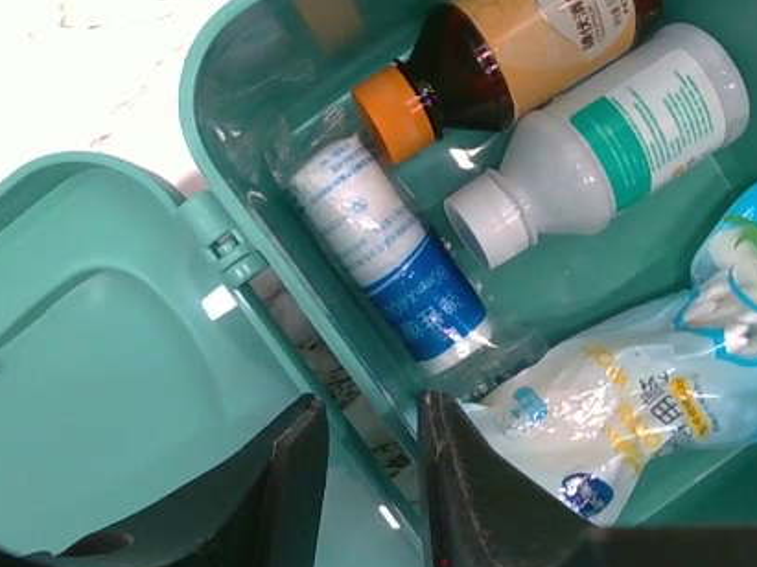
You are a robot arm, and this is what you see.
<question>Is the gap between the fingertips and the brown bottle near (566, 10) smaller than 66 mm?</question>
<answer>No</answer>
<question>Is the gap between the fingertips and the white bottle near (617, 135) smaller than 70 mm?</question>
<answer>No</answer>
